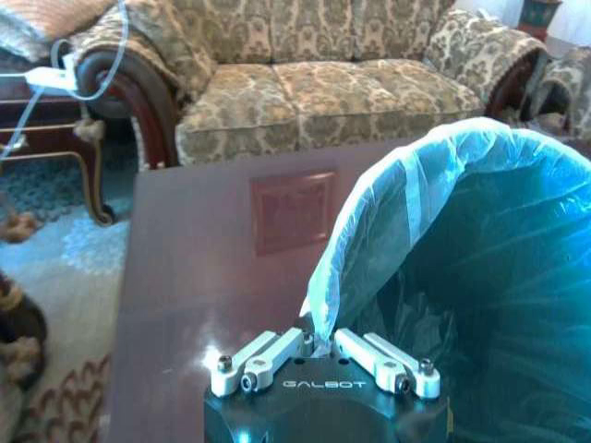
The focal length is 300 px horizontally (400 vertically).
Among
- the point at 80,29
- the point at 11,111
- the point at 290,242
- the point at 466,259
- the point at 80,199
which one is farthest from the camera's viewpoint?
the point at 80,199

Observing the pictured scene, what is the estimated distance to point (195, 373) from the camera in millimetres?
486

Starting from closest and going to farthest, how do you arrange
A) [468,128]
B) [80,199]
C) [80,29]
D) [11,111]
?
1. [468,128]
2. [11,111]
3. [80,29]
4. [80,199]

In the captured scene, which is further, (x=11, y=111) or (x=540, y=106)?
(x=540, y=106)

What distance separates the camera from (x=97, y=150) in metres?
1.270

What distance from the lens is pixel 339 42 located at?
1.793 meters

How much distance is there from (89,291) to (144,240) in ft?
2.454

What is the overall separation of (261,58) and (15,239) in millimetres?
1255

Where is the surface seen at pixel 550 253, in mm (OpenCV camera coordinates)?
(226, 20, 266)

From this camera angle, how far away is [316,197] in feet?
2.764

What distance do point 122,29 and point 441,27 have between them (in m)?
1.808

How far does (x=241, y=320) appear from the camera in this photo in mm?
555

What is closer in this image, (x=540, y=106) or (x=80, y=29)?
(x=80, y=29)

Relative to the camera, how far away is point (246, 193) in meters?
0.838

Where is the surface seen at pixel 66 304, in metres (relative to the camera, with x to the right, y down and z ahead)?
(-0.920, 0.239, 1.176)

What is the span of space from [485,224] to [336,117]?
3.719 feet

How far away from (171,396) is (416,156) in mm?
441

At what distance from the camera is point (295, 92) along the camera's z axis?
145.5cm

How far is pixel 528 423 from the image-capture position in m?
0.288

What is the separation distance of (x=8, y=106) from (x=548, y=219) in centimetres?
161.1

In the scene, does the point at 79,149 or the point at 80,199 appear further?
the point at 80,199

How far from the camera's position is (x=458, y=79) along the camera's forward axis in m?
1.747

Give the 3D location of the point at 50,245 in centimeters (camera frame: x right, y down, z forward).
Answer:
(-113.1, 7.3, 134.9)
